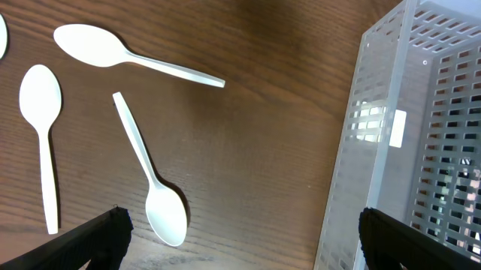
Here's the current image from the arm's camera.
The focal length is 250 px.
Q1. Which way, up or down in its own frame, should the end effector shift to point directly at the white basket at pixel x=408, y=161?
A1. Down

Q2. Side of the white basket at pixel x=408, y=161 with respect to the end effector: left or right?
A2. Right

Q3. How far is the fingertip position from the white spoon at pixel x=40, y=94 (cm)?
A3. About 26.2 cm

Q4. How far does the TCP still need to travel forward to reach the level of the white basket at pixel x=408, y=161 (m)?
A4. About 0.185 m

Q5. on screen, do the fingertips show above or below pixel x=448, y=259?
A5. Above

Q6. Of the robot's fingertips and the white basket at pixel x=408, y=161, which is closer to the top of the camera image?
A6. The white basket at pixel x=408, y=161

